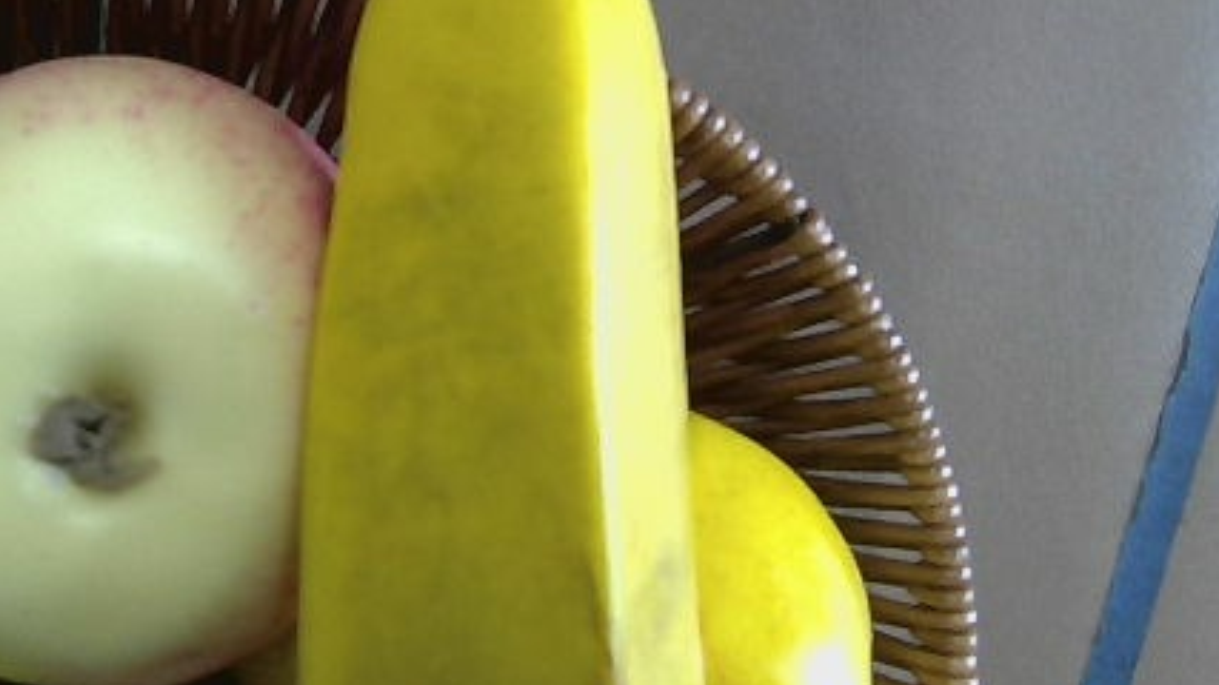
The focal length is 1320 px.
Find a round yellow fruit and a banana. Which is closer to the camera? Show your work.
Round yellow fruit: pixel (783, 606), depth ≈ 16.6 cm
Banana: pixel (498, 589), depth ≈ 12.6 cm
Depths: 12.6 < 16.6
Closer to the camera: banana
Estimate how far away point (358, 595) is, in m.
0.13
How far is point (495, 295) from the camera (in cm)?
13.2
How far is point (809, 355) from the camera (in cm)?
20.1
